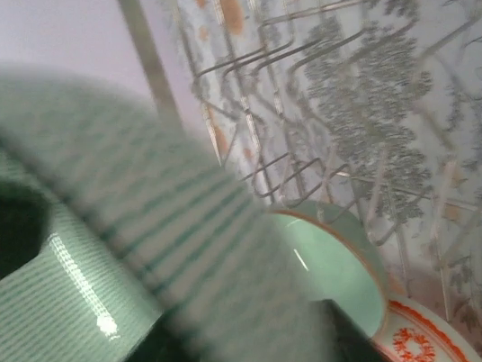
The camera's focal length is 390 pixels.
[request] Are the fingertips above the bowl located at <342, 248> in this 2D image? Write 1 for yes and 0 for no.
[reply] 0
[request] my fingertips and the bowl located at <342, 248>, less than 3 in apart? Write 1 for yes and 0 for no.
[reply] 0
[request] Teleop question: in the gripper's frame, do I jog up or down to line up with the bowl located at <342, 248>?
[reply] down
